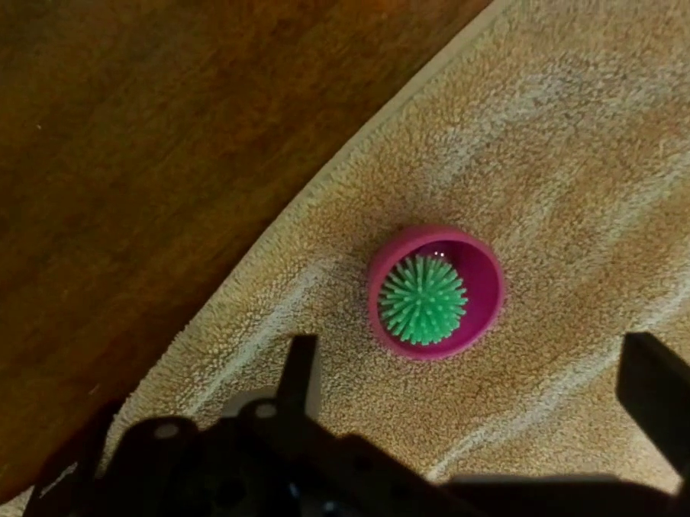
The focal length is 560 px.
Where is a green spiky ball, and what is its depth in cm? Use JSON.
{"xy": [422, 302], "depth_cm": 22.7}
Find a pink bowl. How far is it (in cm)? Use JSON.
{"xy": [429, 239], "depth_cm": 22.1}
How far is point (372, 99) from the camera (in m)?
0.23
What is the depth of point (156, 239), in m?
0.24
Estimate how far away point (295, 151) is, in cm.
23.2
